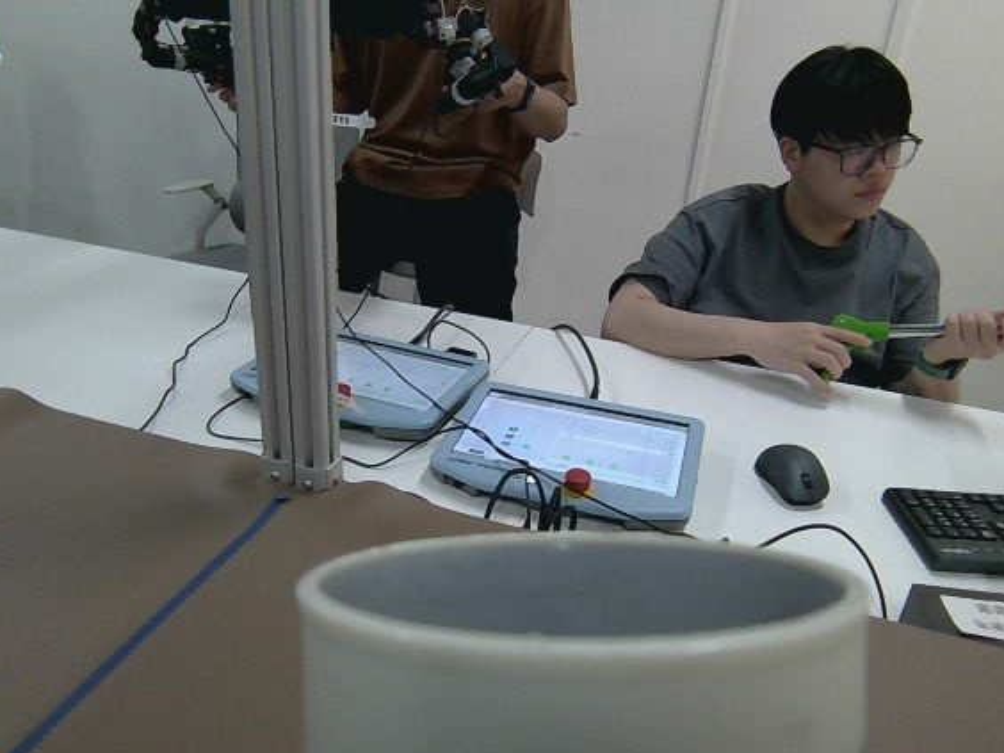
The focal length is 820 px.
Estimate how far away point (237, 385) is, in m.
1.08
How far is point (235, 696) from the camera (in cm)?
52.6
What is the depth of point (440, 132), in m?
1.64
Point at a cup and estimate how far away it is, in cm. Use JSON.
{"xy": [520, 693], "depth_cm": 9.5}
